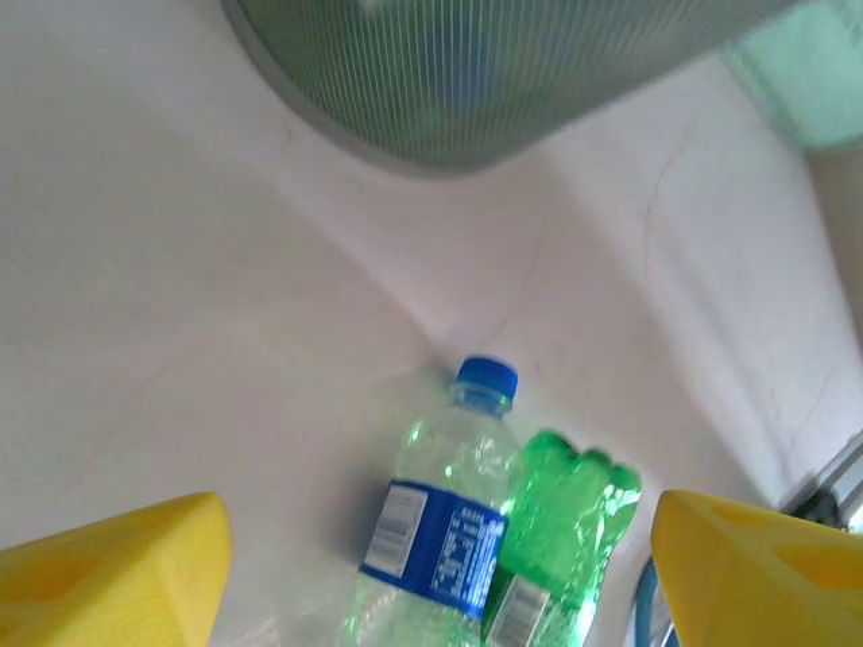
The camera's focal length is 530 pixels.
Am I right that the blue label is wider than 10 cm? No
Camera-to-blue label range? Answer in centimeters. 21.0 cm, roughly.
distance from camera to the bottle at [426, 569]? Answer in centimeters. 20.5 cm or so.
